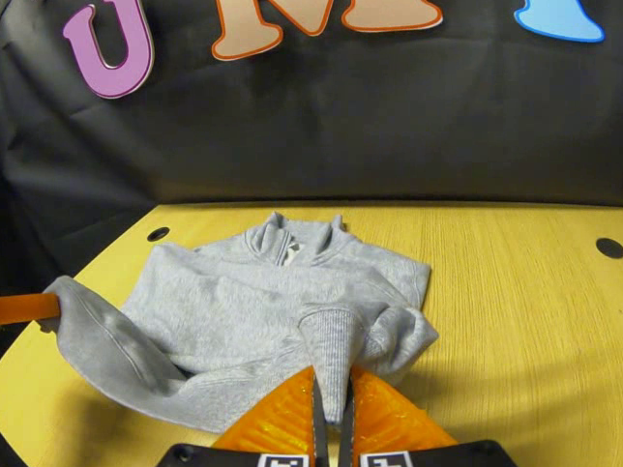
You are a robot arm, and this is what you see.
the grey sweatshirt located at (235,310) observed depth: 335 mm
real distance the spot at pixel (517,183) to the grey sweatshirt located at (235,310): 487 mm
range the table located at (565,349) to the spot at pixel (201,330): 387 mm
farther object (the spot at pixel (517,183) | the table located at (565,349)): the spot at pixel (517,183)
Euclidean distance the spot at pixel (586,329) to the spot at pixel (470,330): 143 mm
